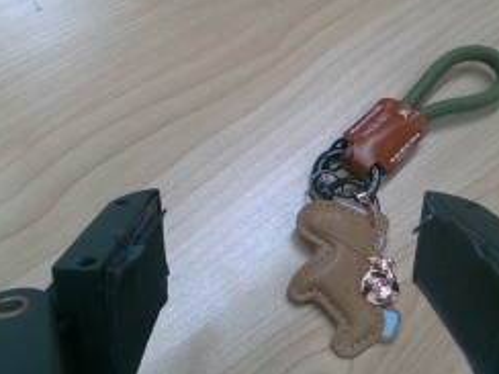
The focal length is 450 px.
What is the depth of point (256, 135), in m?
0.19
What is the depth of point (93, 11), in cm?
21.6
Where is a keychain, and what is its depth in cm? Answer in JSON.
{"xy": [346, 278], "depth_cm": 16.1}
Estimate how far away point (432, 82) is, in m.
0.21
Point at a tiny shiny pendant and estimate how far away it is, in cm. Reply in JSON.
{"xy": [379, 285], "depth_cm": 16.3}
